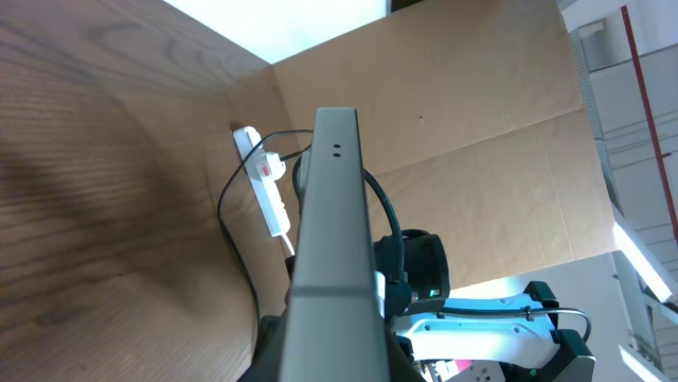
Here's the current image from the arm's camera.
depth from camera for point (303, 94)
Around 39.1 inches
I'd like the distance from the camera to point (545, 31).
Around 34.3 inches
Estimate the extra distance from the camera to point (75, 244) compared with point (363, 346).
Around 8.1 inches
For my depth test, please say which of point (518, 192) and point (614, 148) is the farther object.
Point (614, 148)
